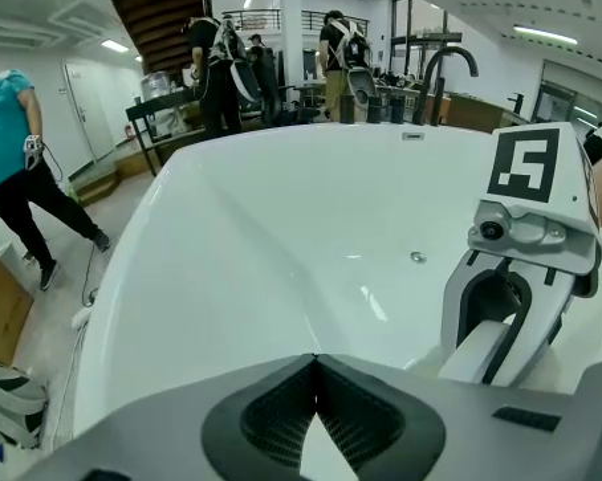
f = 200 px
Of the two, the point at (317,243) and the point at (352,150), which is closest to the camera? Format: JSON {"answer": "point at (352,150)"}
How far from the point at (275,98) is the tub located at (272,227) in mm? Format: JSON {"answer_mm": 1751}
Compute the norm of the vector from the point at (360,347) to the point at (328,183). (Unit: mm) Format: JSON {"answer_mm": 483}
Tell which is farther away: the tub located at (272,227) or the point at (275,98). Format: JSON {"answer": "point at (275,98)"}
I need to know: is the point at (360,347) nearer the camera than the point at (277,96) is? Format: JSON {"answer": true}
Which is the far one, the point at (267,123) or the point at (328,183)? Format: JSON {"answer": "point at (267,123)"}
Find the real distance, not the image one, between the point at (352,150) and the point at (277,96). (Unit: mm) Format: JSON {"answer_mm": 1654}
